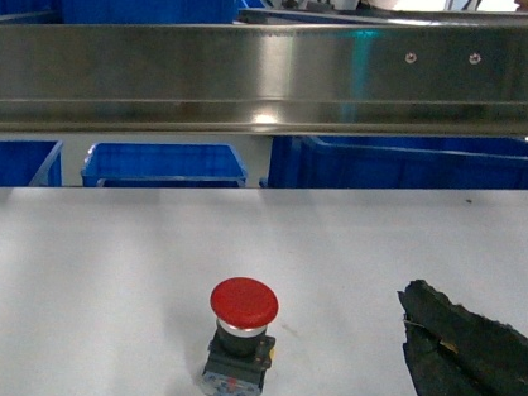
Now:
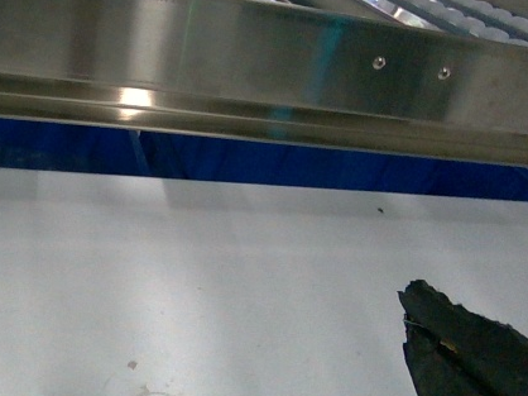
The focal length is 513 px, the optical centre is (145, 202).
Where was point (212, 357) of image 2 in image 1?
[301, 295]
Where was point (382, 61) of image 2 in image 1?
[413, 56]
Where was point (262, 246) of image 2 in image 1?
[347, 227]
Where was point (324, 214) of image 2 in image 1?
[409, 206]
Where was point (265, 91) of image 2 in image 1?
[321, 93]
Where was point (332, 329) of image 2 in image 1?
[416, 280]
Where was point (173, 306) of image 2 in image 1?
[267, 265]
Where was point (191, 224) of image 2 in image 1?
[283, 215]
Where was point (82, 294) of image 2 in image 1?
[193, 257]
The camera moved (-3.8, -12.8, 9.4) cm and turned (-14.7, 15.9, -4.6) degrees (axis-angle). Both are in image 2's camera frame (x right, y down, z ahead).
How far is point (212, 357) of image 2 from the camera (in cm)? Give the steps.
Same point in image 1: (301, 295)
Lens distortion: small
Corrected for the turn = (301, 295) rotated by (14.7, -15.9, 4.6) degrees = (150, 166)
Shift in y = 166 − 357 = -191 px
Pixels from centre = 166 − 202 = -36 px
Depth = (focal length × move down − pixels from centre × move ahead) / shift = (513 × (-12.8) − (-36) × 9.4) / (-191) = (-6566.4 − (-338.4)) / (-191) = -6228 / (-191) = 32.6 cm
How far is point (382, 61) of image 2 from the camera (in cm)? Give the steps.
Same point in image 1: (413, 56)
Lens distortion: small
Corrected for the turn = (413, 56) rotated by (14.7, -15.9, 4.6) degrees = (284, -59)
Shift in y = -59 − 61 = -120 px
Pixels from centre = -59 − 202 = -261 px
Depth = (focal length × move down − pixels from centre × move ahead) / shift = (513 × (-12.8) − (-261) × 9.4) / (-120) = (-6566.4 − (-2453.4)) / (-120) = -4113 / (-120) = 34.3 cm
